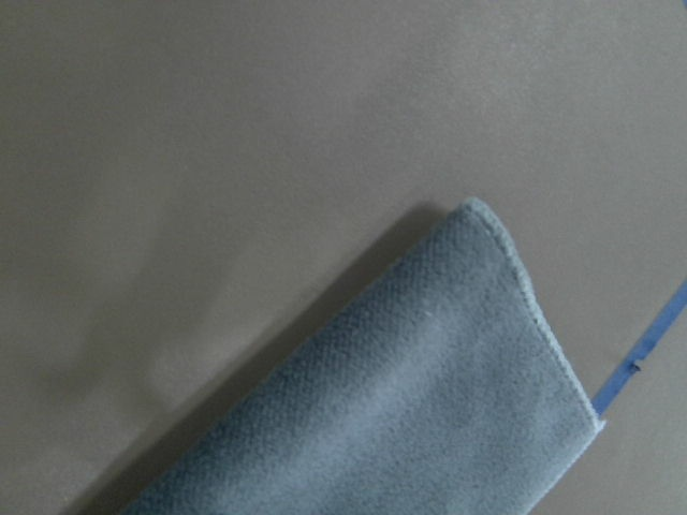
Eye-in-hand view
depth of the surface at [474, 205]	0.16 m.
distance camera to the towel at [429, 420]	0.17 m.
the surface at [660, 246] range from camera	0.20 m.
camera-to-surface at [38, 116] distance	0.12 m.
